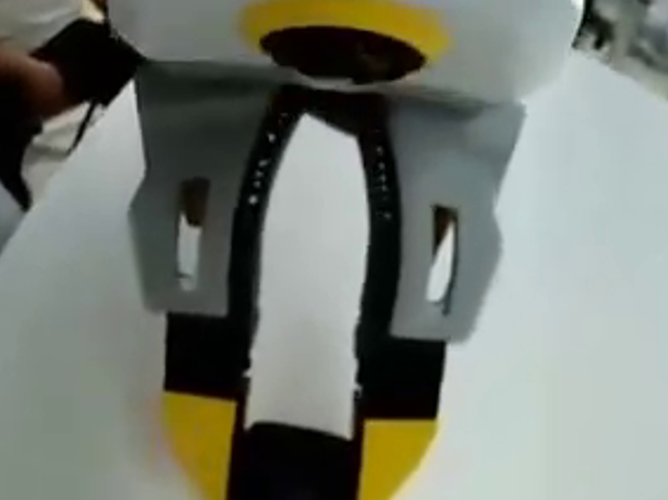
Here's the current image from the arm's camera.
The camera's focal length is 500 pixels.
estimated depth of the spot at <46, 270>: 199 millimeters
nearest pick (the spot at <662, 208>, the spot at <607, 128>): the spot at <662, 208>
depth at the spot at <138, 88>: 108 millimeters
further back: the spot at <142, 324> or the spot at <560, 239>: the spot at <560, 239>
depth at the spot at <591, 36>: 1769 millimeters
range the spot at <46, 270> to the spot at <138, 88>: 131 millimeters
